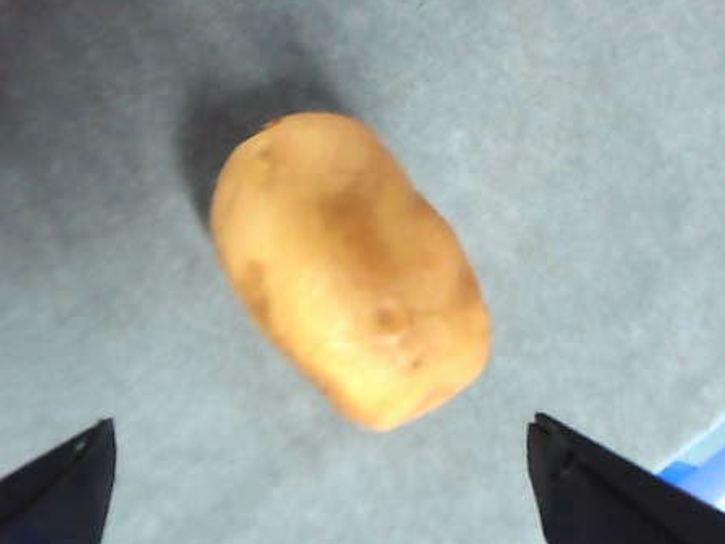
From where this photo was taken, how far away is the point at 722,260 in centimeters? Tell me briefly.
Looks like 28.2 cm.
How far back from the lens is the point at 144,129 in centimeters? Tell me briefly.
Around 21.6 cm.
Seen from the camera, which is farther off, the point at 681,138 or the point at 293,252? Tell me briefly.
The point at 681,138.
What's the 3D distance the point at 293,85 to the point at 722,260 in centimeters? Tell me briefly.
I'd say 17.1 cm.
In this picture, how far from the camera is the point at 105,0 in centimeters? Tell me briefly.
I'd say 21.2 cm.
Which is closest to the camera between the point at 293,85 and the point at 309,141? Tell me briefly.
The point at 309,141 is closer to the camera.
Now find how far the point at 144,129 is from the point at 105,0. [centimeters] Tell me briefly.
About 3.7 cm.
